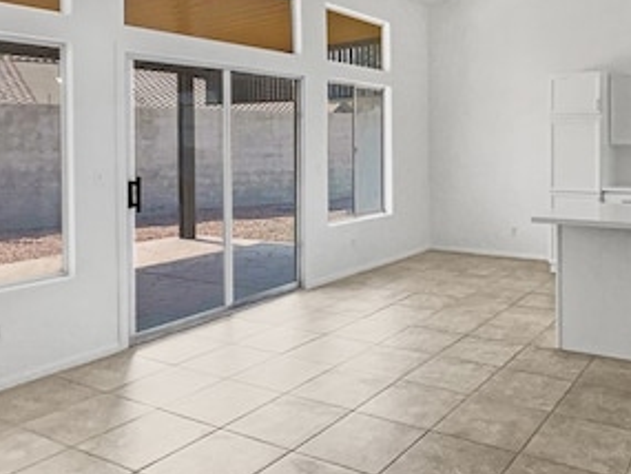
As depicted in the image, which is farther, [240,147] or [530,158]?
[530,158]

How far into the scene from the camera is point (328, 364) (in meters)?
4.22

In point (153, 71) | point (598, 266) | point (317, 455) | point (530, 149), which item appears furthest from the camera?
point (530, 149)

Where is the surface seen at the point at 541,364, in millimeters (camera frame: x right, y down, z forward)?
(1510, 844, 3850)

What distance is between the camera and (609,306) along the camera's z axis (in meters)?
3.86

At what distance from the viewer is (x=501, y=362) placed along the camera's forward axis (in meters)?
3.96

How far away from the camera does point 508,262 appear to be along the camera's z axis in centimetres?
734

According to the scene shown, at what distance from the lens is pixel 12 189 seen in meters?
4.33

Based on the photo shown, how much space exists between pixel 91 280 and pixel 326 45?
345 cm

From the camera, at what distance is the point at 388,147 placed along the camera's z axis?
25.4 feet

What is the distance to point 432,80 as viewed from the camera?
27.2 ft

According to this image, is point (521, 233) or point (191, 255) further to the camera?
point (521, 233)

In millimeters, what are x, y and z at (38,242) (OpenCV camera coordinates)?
(-1730, 25, 4480)

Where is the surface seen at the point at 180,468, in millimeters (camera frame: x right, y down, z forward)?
(-568, 1045, 2999)

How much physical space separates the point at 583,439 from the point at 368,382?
1.40 m

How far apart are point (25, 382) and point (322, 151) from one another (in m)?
3.42

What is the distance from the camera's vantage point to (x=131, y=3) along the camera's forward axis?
483 cm

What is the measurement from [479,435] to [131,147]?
3.25 m

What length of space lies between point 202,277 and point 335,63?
8.75 ft

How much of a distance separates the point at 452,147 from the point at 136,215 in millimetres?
4646

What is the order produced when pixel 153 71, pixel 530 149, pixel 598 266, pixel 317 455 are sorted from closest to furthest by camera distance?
pixel 317 455 < pixel 598 266 < pixel 153 71 < pixel 530 149

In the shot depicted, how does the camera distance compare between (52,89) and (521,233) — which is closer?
(52,89)

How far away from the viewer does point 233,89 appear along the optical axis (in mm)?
5606
